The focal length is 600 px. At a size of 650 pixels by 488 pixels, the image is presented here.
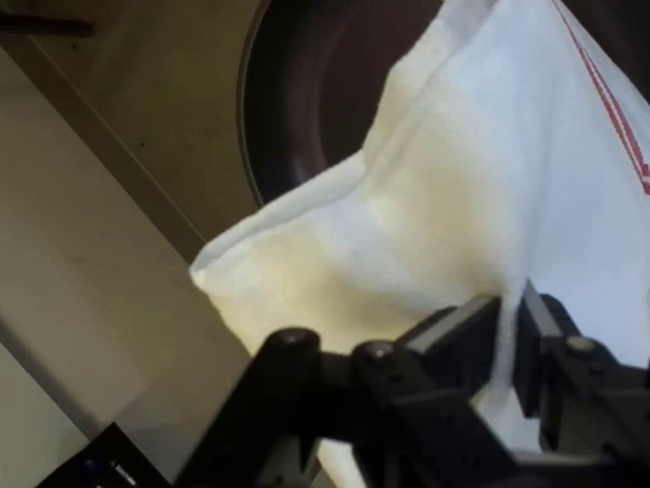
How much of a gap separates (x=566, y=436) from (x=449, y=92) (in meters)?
0.091

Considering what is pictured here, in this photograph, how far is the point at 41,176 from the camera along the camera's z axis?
150.5cm

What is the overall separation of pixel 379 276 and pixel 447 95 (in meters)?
0.052

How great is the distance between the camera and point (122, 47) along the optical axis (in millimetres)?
1588

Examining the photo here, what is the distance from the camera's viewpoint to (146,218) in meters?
1.630

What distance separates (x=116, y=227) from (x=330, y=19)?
48.19 inches

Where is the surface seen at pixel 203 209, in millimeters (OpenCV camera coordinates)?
(-324, -92, 1674)

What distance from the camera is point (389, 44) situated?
0.444 metres

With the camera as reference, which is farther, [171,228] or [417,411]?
[171,228]

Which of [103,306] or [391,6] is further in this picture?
[103,306]

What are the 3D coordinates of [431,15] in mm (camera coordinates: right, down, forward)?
(75, -161, 421)

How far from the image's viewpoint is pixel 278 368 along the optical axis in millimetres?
120

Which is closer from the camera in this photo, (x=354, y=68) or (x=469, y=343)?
(x=469, y=343)

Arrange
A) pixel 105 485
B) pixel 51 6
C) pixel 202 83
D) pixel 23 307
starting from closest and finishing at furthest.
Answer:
pixel 105 485 → pixel 23 307 → pixel 202 83 → pixel 51 6

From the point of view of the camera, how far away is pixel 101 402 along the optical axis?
1227mm

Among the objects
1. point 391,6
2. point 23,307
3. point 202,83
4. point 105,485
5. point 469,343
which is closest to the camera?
point 469,343

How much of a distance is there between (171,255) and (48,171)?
345 mm

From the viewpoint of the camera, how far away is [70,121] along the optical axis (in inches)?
65.94

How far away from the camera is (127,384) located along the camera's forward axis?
1.285 m

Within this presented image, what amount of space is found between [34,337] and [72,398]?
0.146 metres

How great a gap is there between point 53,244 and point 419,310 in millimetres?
1386

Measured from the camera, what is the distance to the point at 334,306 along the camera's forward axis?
0.173 meters

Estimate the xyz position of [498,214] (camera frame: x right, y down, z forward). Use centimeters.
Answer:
(4.5, -0.8, 15.1)
